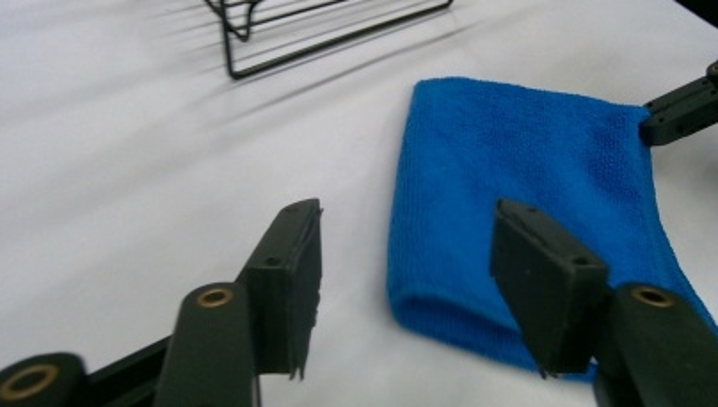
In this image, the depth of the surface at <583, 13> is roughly 362 mm.
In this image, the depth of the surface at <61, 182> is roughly 173 mm.
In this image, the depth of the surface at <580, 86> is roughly 297 mm.
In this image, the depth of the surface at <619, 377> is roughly 63 mm.
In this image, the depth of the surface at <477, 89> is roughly 249 mm.
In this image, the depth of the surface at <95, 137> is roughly 187 mm.
